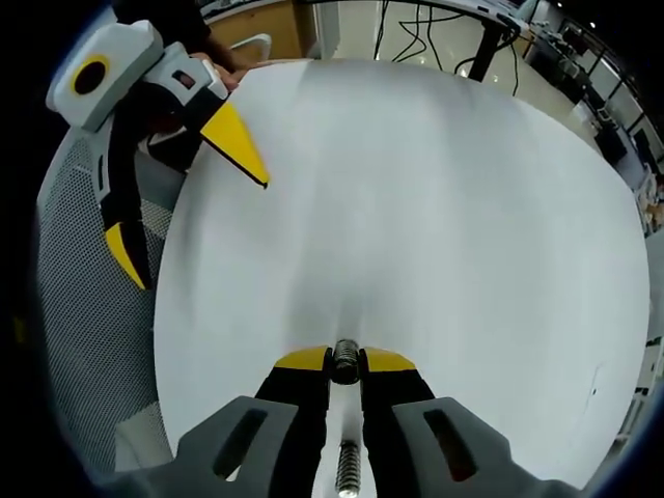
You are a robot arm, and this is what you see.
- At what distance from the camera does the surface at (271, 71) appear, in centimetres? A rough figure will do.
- Maybe 24 centimetres.
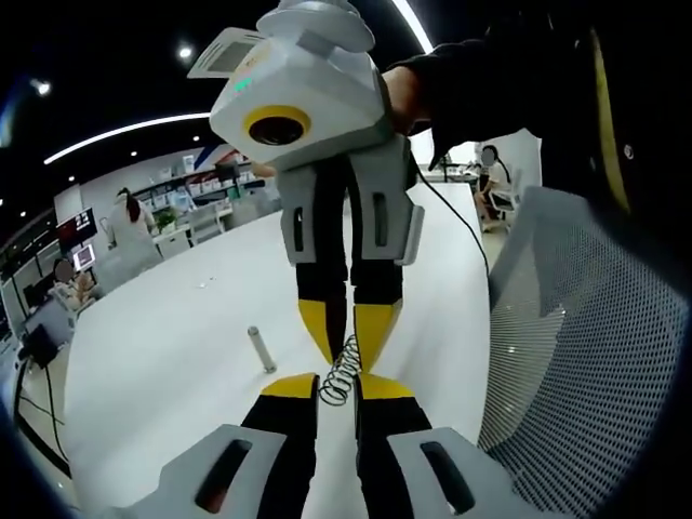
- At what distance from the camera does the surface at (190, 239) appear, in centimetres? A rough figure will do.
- Maybe 255 centimetres.
